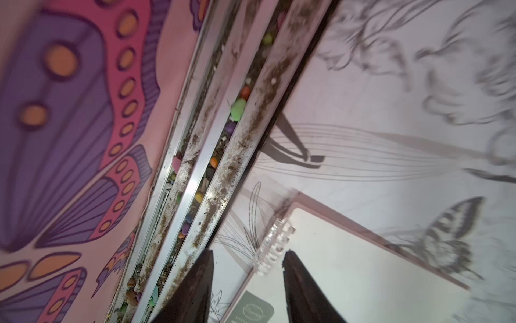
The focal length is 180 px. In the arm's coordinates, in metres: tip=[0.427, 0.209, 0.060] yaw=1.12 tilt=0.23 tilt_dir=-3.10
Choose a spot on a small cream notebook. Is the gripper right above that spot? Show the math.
Small cream notebook: at (377, 284)
Going straight down, the gripper lands at: (256, 212)
Error right in the picture ~ 0.095 m
Error up in the picture ~ -0.053 m
Picture right, in the arm's axes = (cos(yaw), sin(yaw)) = (cos(1.12), sin(1.12)) = (0.436, 0.900)
Picture up, in the arm's axes = (-sin(yaw), cos(yaw)) = (-0.900, 0.436)
Move = error right * picture right + error up * picture up = 0.095 * (0.436, 0.900) + (-0.053) * (-0.900, 0.436) = (0.089, 0.062) m
Target = tip + move = (0.427, 0.209) + (0.089, 0.062) = (0.516, 0.271) m
Distance to move = sqrt(0.089**2 + 0.062**2) = 0.108 m
Lined up (within 0.02 m)? 0.108 >= 0.02, so no
